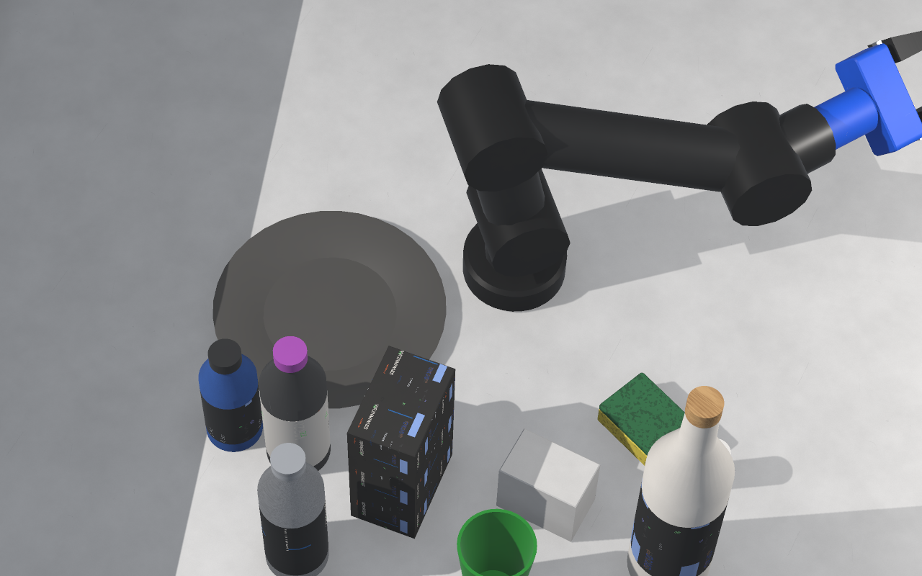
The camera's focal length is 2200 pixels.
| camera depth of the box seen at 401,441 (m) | 1.91 |
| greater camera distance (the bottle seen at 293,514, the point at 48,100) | point at 48,100 |
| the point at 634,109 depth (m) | 2.31 |
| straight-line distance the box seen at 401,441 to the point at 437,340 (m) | 0.24 |
